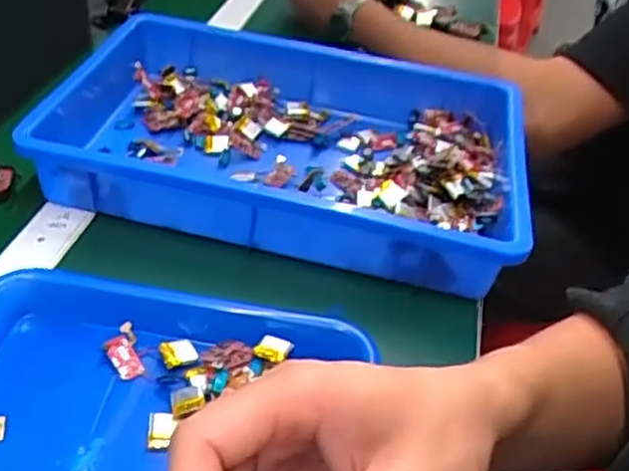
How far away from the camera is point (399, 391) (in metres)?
0.24

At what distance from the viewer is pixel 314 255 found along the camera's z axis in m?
0.49

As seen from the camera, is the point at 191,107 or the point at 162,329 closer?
the point at 162,329

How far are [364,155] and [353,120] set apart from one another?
2.10 inches

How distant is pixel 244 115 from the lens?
0.61 meters

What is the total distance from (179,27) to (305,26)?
0.27 meters

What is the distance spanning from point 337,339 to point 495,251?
0.12m

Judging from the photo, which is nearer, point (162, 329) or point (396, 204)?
point (162, 329)

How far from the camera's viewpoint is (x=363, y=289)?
1.609 ft

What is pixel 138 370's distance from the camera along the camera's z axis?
0.40 m

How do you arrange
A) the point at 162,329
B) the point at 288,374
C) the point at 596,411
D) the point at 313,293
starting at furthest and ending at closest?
the point at 313,293, the point at 162,329, the point at 596,411, the point at 288,374

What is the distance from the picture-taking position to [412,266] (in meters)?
0.48

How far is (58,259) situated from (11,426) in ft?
0.46

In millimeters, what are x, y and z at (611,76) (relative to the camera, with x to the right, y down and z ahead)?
(243, -131, 581)

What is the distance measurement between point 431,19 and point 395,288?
17.68 inches

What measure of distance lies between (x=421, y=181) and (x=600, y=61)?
7.25 inches

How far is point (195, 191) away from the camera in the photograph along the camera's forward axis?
1.539ft

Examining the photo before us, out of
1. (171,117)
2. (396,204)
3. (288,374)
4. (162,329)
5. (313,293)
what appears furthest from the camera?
(171,117)

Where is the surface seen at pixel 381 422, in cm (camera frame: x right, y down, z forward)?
(2.2, 6.3, 23.1)

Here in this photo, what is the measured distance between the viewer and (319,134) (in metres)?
0.62

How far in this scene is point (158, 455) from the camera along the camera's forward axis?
36.6 cm

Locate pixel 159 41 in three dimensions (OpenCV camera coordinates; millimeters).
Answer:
(-152, -192, 664)

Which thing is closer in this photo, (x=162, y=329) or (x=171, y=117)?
(x=162, y=329)
